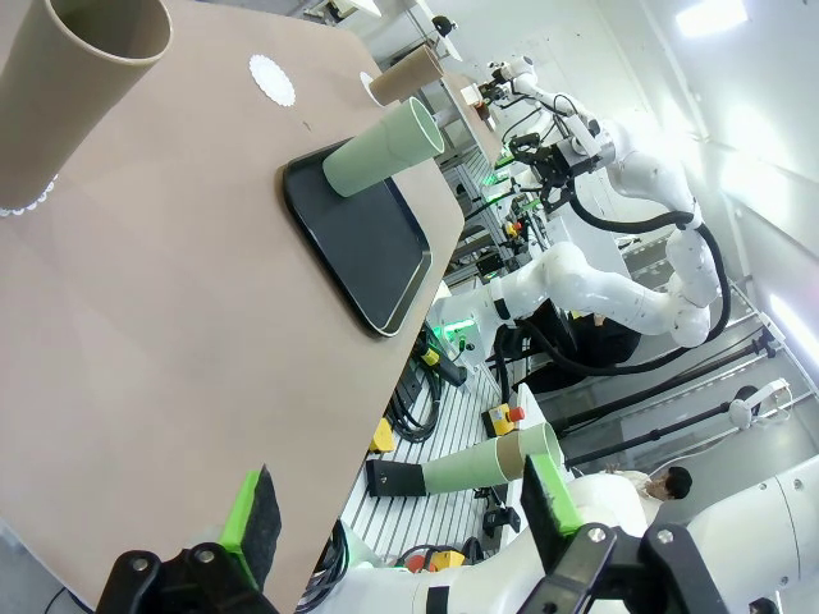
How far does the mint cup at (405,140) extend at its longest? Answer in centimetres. 17.1 cm
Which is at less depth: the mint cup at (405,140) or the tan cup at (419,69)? the mint cup
